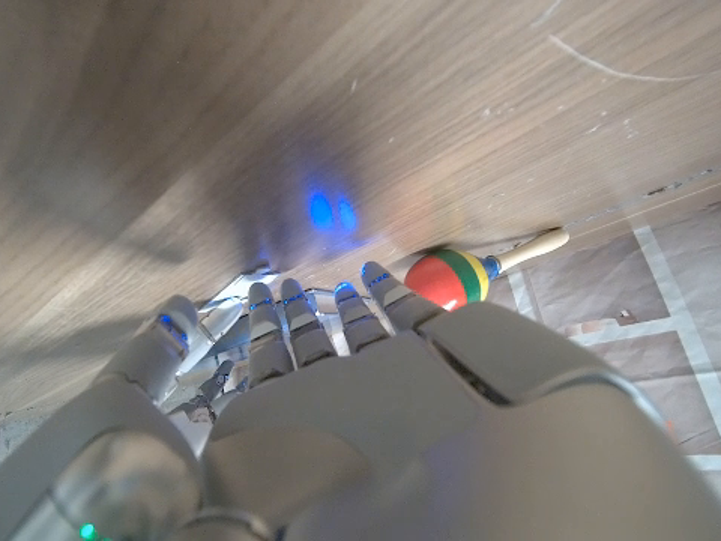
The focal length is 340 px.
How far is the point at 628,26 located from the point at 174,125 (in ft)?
0.412

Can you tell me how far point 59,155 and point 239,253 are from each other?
93 millimetres

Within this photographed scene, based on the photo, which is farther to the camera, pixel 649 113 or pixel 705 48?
pixel 649 113

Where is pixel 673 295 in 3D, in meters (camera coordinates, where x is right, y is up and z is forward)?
(0.418, -0.032, 0.524)

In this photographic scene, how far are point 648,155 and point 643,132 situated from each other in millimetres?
49

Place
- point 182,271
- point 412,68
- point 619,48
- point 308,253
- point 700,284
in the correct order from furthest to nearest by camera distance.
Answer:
point 700,284 > point 308,253 > point 182,271 > point 619,48 > point 412,68

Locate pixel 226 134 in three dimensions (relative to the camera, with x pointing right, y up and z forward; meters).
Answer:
(-0.037, 0.034, 0.088)

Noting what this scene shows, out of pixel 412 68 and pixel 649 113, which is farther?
pixel 649 113

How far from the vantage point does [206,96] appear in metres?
0.075

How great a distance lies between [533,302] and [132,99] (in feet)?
2.084

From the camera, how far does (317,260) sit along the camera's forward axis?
21.7cm

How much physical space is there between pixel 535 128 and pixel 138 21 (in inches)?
5.47

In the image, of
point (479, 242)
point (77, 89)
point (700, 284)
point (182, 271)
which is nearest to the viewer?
point (77, 89)

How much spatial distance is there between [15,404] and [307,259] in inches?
21.26

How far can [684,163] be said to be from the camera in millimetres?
268

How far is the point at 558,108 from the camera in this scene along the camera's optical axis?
5.38 inches

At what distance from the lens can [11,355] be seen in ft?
0.672

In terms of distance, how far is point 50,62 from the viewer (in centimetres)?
5.6

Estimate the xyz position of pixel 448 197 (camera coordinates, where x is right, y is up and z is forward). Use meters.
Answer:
(0.044, 0.035, 0.186)

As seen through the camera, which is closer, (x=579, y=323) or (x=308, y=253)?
(x=308, y=253)

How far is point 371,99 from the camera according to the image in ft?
0.316

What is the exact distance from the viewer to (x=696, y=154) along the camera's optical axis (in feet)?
0.835

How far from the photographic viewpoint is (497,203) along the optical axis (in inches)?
8.78
